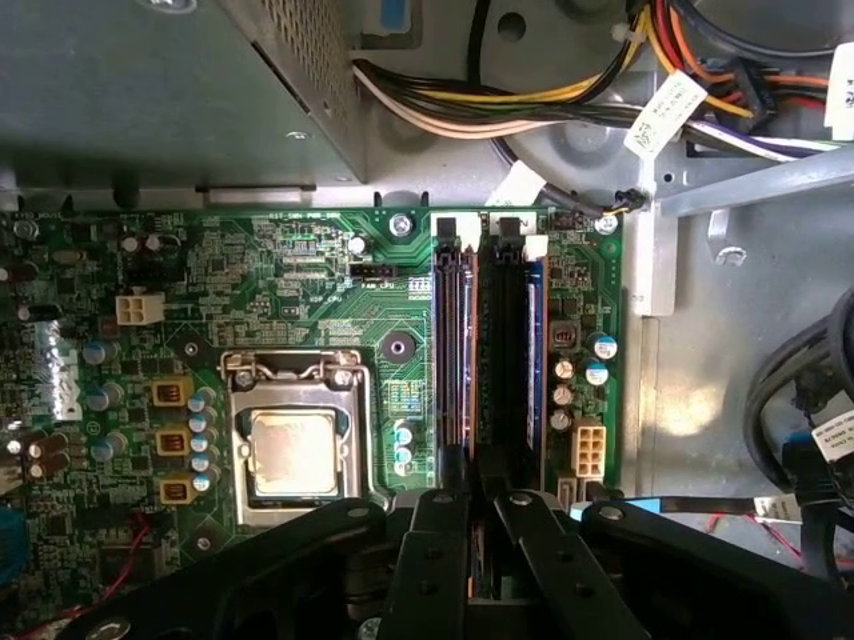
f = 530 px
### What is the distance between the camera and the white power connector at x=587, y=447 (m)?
0.184 m from the camera.

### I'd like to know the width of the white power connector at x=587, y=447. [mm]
Best guess: 12 mm.

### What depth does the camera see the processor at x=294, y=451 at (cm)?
It's 19.0 cm away.

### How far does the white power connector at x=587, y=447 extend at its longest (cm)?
Estimated 2.0 cm.

